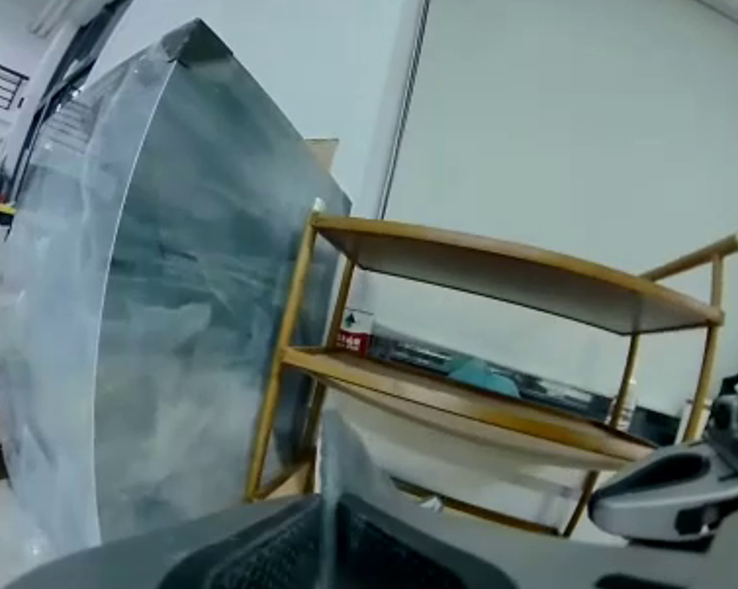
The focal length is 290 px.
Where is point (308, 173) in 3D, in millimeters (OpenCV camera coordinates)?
(-100, -212, 496)

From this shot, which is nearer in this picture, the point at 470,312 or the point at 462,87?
the point at 470,312

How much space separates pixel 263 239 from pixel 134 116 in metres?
0.227

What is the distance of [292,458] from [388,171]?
866mm

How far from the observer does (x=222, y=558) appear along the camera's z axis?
4.6cm

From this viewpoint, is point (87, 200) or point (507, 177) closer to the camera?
point (87, 200)

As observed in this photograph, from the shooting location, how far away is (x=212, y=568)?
41mm

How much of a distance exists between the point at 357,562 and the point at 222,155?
38.1 centimetres

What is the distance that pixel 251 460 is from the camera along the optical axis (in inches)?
17.60

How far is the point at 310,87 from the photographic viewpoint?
0.862 meters

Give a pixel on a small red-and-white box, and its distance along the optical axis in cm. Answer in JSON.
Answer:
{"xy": [355, 331], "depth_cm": 73.5}

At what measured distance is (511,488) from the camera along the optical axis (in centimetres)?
57.8

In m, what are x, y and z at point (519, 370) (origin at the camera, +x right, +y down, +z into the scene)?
(0.413, 0.194, 0.754)

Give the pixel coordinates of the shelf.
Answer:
[474,404]

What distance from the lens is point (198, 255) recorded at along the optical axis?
0.979 feet

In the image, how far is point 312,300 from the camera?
59.8 centimetres

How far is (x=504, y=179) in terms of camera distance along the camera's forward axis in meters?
0.857

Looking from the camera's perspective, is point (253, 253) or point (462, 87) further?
point (462, 87)

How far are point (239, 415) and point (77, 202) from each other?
37.2 cm
